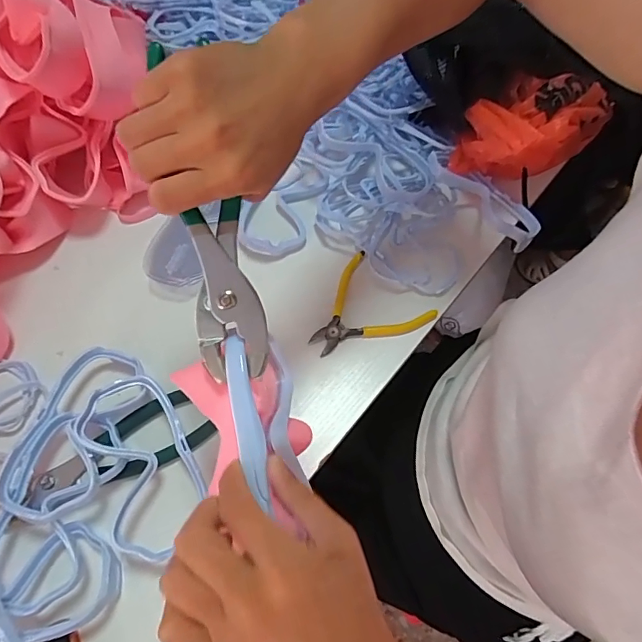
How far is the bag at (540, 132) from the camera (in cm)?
51.3
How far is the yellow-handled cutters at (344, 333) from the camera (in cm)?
47.7
